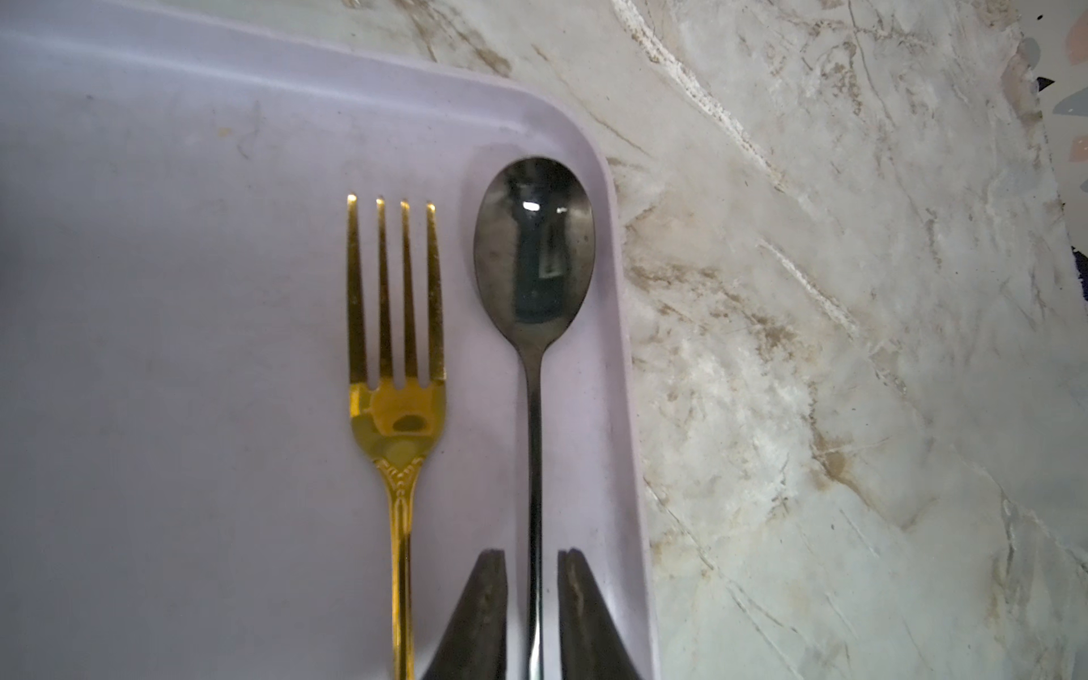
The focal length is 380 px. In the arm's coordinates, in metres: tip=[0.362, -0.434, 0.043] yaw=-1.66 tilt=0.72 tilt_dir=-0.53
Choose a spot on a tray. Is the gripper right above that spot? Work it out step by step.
Tray: at (194, 525)
Going straight down, the gripper lands at: (515, 540)
Gap right in the image ≈ -0.079 m
Gap up in the image ≈ 0.011 m
Image right, in the arm's axes = (cos(yaw), sin(yaw)) = (cos(-1.66), sin(-1.66)) = (-0.089, -0.996)
Image up, in the arm's axes = (-sin(yaw), cos(yaw)) = (0.996, -0.089)
Move = gap right × image right + gap up × image up = -0.079 × (-0.089, -0.996) + 0.011 × (0.996, -0.089) = (0.018, 0.078) m
Goal = tip + move = (0.362, -0.434) + (0.018, 0.078) = (0.380, -0.356) m
Length of the move = √(0.018² + 0.078²) = 0.080 m
Lined up (within 0.02 m)? 0.080 ≥ 0.02, so no
